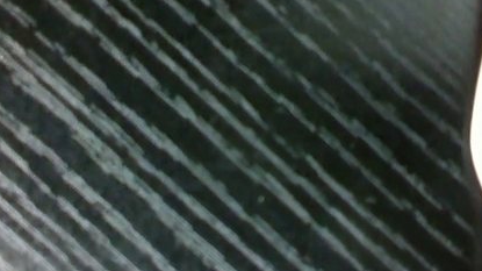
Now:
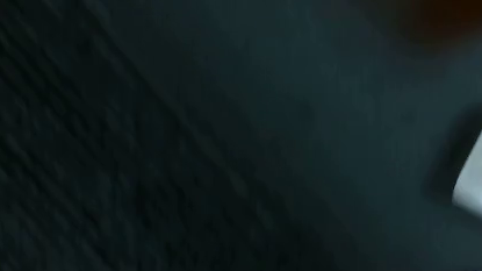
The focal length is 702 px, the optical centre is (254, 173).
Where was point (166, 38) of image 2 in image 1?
[222, 155]
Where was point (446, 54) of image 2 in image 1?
out of view
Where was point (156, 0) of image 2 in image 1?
[192, 77]
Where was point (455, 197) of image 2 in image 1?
out of view
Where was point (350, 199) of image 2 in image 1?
out of view
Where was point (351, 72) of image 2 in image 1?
out of view
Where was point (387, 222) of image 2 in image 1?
out of view
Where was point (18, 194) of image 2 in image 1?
out of view
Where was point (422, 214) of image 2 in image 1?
out of view
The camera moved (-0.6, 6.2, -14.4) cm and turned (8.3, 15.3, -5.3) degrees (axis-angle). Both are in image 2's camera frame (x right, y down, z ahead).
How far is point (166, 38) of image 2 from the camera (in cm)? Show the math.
Same point in image 1: (222, 155)
Lens distortion: small
Corrected for the turn = (222, 155) rotated by (-8.3, -15.3, 5.3) degrees = (23, 247)
Shift in y = 247 − 38 = 209 px
Pixels from centre = 247 − 173 = 74 px
Depth = (focal length × move down − pixels from centre × move ahead) ÷ shift = (702 × 6.2 − 74 × (-14.4)) ÷ 209 = (4352.4 − (-1065.6)) ÷ 209 = 5418 ÷ 209 = 25.9 cm
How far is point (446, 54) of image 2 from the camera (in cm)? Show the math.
Same point in image 1: out of view, so can't triangulate
Estimated depth ≈ 28.8 cm
